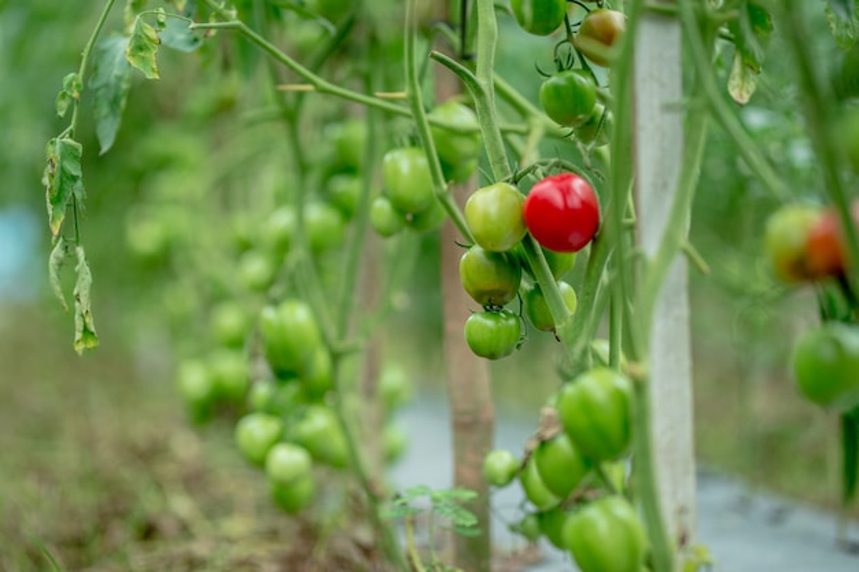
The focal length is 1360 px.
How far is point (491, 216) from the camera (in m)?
0.945
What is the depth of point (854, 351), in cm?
77.7
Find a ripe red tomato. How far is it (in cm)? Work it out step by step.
Pixel: (563, 213)
Opposite edges: (555, 174), (571, 251)
Size in the image = √((571 − 555)² + (251 − 174)²) = 79 px
True size ≈ 5.3 cm
Distance = focal length × true size / size in the image = 1360 × 5.3 / 79 = 91.2 cm
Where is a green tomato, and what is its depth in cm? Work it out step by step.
Pixel: (598, 413)
Opposite edges: (592, 369), (605, 460)
Size in the image = √((605 − 592)² + (460 − 369)²) = 92 px
True size ≈ 5.7 cm
Distance = focal length × true size / size in the image = 1360 × 5.7 / 92 = 84.3 cm
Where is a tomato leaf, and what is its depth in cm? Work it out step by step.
Pixel: (110, 88)
Opposite edges: (103, 154), (114, 34)
Size in the image = √((114 − 103)² + (154 − 34)²) = 121 px
True size ≈ 10.2 cm
Distance = focal length × true size / size in the image = 1360 × 10.2 / 121 = 114.6 cm
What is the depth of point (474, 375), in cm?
141.3
